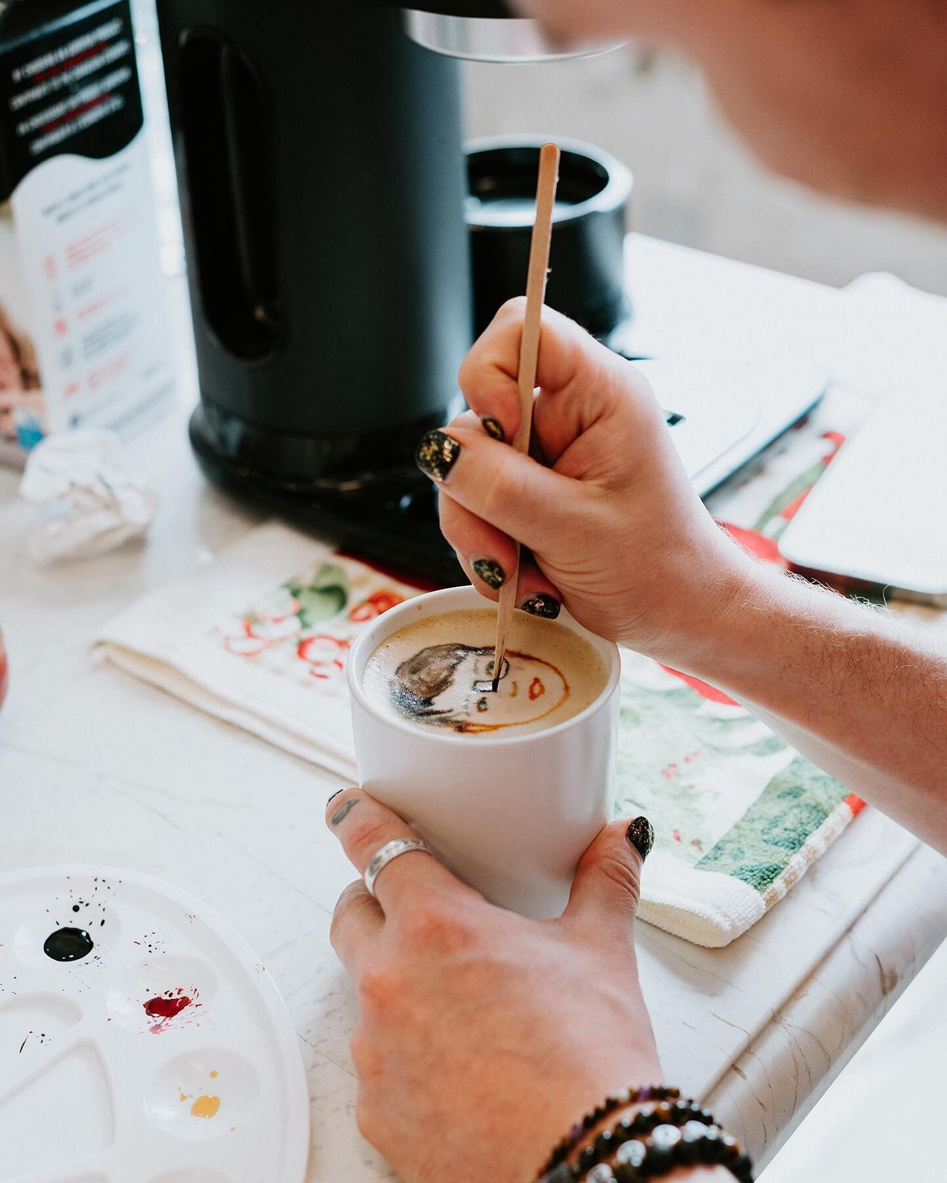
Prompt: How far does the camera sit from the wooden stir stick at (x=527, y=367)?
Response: I'd say 62.2 cm.

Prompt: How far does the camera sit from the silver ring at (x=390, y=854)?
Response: I'd say 62.3 cm.

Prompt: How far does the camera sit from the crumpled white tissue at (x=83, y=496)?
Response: I'd say 85.6 cm.

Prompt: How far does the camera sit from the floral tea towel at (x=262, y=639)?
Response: I'd say 80.9 cm.

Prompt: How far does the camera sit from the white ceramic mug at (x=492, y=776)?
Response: I'd say 60.3 cm.

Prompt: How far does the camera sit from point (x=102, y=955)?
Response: I'd say 65.0 cm.

